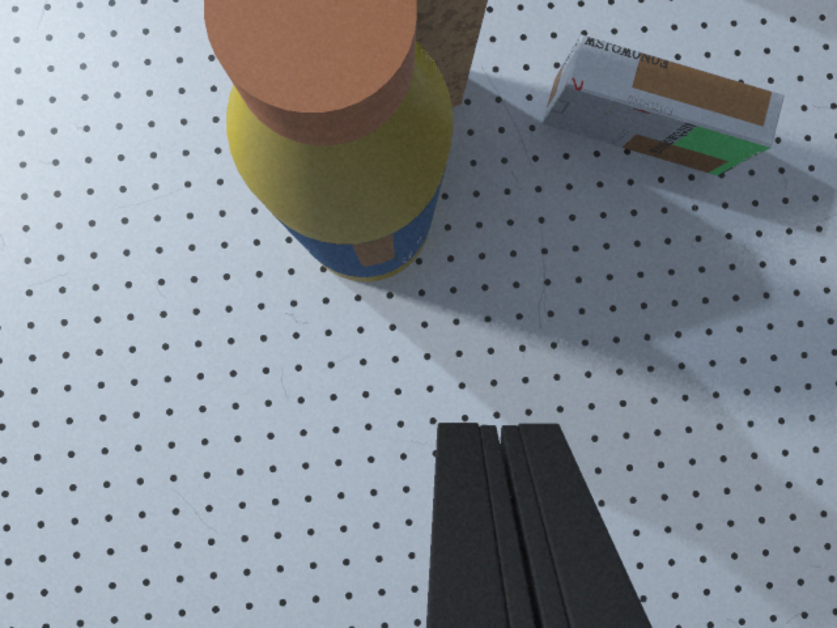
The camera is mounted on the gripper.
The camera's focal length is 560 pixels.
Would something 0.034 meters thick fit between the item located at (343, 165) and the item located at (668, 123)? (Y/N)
Y

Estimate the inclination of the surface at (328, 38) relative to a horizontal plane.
0°

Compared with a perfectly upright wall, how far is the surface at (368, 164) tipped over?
23°

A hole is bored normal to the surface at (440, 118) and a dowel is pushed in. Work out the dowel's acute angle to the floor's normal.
67°

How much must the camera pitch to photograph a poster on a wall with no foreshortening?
86°

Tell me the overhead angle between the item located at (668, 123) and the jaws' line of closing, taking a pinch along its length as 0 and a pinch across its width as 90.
16°

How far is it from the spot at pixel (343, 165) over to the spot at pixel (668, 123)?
0.135 meters

